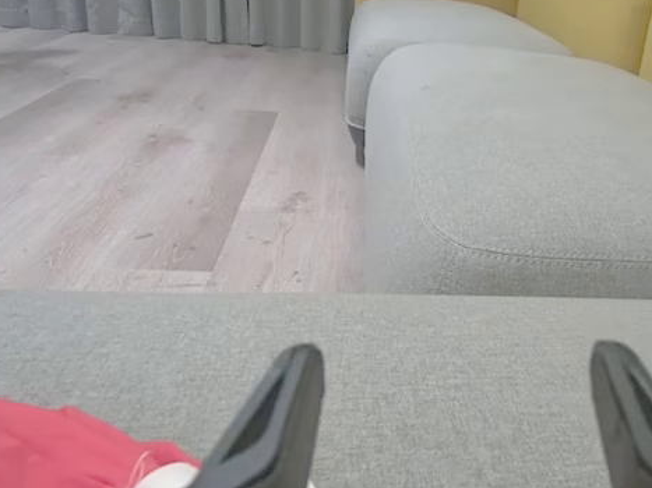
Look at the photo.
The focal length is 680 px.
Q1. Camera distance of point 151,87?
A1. approx. 8.3 ft

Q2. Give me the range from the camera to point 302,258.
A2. approx. 4.2 ft

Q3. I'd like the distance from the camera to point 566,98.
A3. approx. 3.0 ft

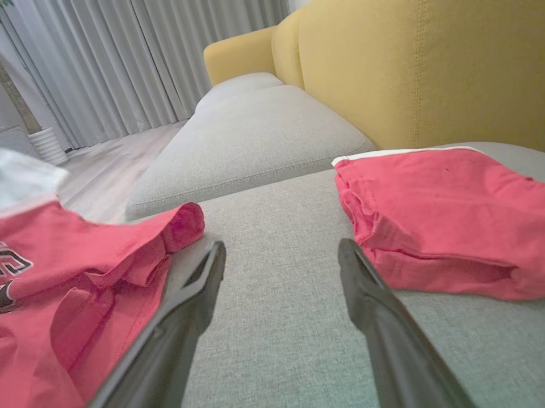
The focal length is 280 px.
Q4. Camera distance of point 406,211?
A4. approx. 0.7 ft

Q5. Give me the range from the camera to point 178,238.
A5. approx. 0.9 ft

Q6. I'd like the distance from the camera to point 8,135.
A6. approx. 7.5 ft

